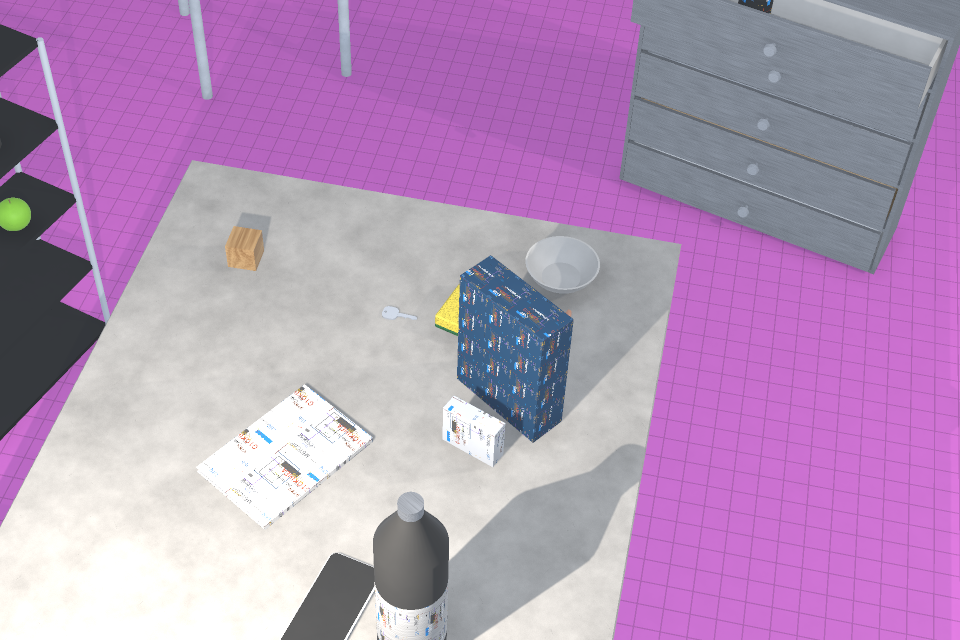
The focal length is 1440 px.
When the bowl at pixel (562, 264) and the box at pixel (513, 347) are compared by distance to the camera, the closer is the box.
From the viewpoint of this photo, the cube at pixel (244, 248) is 222 cm away.
The cube at pixel (244, 248) lies at a distance from the box at pixel (513, 347) of about 51 cm.
